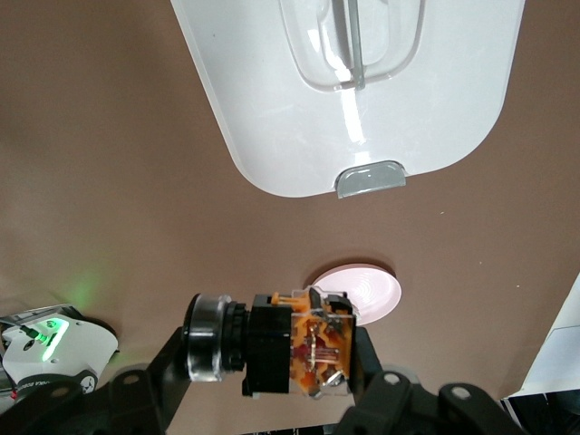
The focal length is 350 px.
What is the depth value of pixel 416,62? No need to be exact. -> 26 cm or so.
Estimate depth: pixel 401,365. No need to be exact. -> About 91 cm from the camera.
How far away from the viewer does the orange switch at 294,348 sit? No need to be exact. -> It's roughly 14 cm from the lens.
Let me check the distance from the orange switch at 294,348 to pixel 233,81. No need to be exact. -> Straight line: 21 cm.
Which has more distance from the camera: pixel 80,92 or pixel 455,212? -> Pixel 455,212 is more distant.
please estimate depth for pixel 220,387
No need to be exact. -> Pixel 220,387 sits about 93 cm away.
When you look at this picture and think about how far things are from the camera, which would you say is nearer, pixel 233,81 or pixel 456,214? -> Pixel 233,81 is closest.
So how far is pixel 401,365 from pixel 455,212? No need to be exact. -> 51 cm
